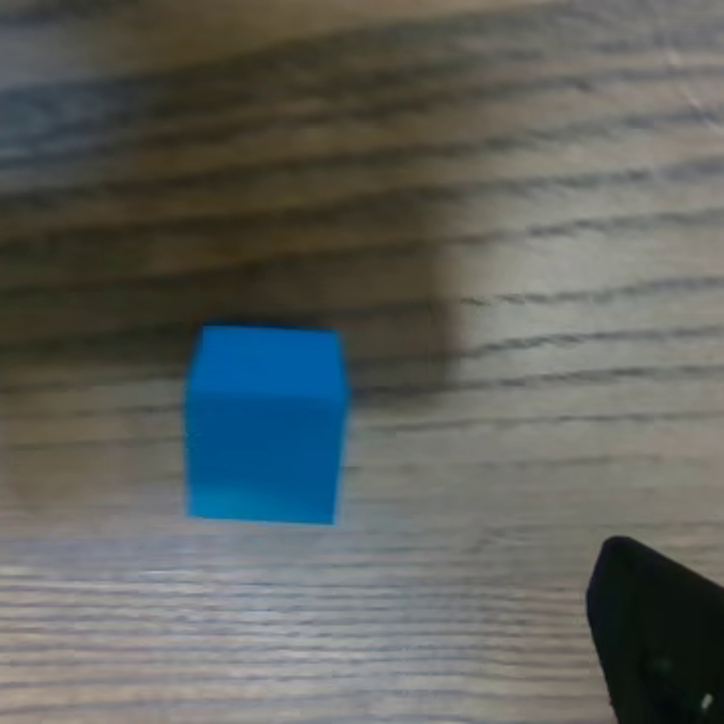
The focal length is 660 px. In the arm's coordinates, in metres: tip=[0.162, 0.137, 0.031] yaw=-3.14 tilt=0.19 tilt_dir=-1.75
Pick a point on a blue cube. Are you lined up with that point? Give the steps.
Blue cube: at (266, 427)
Spot straight below the gripper: (274, 504)
Error right in the picture: about -0.001 m
Error up in the picture: about 0.015 m
Picture right, in the arm's axes = (cos(yaw), sin(yaw)) = (cos(-3.14), sin(-3.14)) = (-1.000, -0.002)
Picture up, in the arm's axes = (-sin(yaw), cos(yaw)) = (0.002, -1.000)
Move = error right * picture right + error up * picture up = -0.001 * (-1.000, -0.002) + 0.015 * (0.002, -1.000) = (0.001, -0.015) m
Goal = tip + move = (0.162, 0.137) + (0.001, -0.015) = (0.163, 0.122) m
Length of the move = sqrt(0.001^2 + (-0.015)^2) = 0.015 m
Lined up (within 0.02 m)? 0.015 < 0.02, so yes
